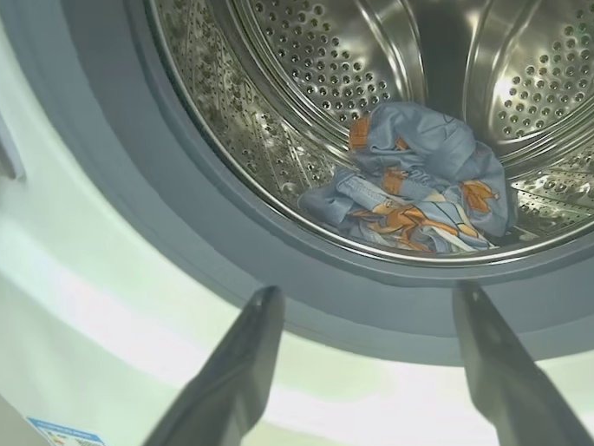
Along the camera's viewing axis, the steel drum @ <312, 47> is 50 cm out.
The depth of point <392, 310> is 25 cm.
From the lens, point <464, 29> is about 43 cm away.
As for point <563, 308> and point <470, 265>, the farther away is point <470, 265>.
